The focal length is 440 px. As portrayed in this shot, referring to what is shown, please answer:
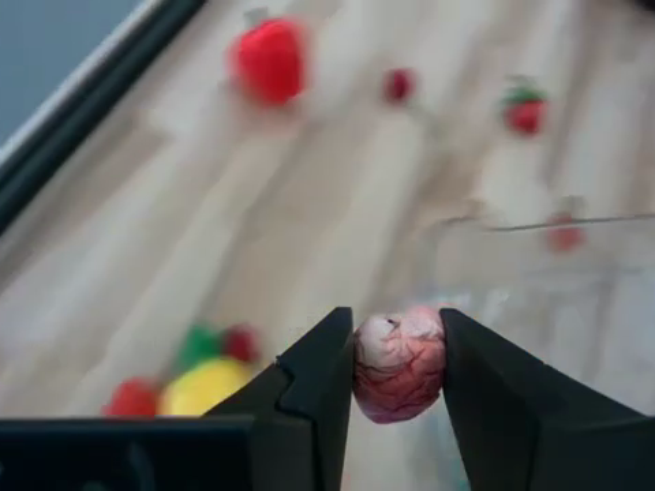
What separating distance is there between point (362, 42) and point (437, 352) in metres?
0.363

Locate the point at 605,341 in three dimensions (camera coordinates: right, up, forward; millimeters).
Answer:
(210, -73, 319)

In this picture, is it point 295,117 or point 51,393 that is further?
point 295,117

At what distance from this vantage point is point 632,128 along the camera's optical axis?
39.7 centimetres

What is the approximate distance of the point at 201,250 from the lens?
1.005 ft

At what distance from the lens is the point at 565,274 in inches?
13.18

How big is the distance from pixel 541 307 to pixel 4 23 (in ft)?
5.211

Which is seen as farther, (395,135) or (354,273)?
(395,135)

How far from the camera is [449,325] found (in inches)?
3.66

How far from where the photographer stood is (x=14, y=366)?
0.266 meters

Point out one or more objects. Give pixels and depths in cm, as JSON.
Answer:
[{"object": "small wrinkled pink-red berry", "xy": [399, 363], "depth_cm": 8.7}, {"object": "yellow fruit", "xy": [206, 390], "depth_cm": 23.7}]

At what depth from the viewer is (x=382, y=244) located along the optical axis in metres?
0.325

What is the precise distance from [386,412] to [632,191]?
38.9 centimetres

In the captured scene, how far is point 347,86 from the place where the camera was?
37.2 cm

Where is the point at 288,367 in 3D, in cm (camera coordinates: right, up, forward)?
(-0.6, -2.0, 7.3)

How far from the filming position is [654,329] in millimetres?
327

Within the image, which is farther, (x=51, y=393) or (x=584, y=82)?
(x=584, y=82)

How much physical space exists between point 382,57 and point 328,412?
1.235 feet
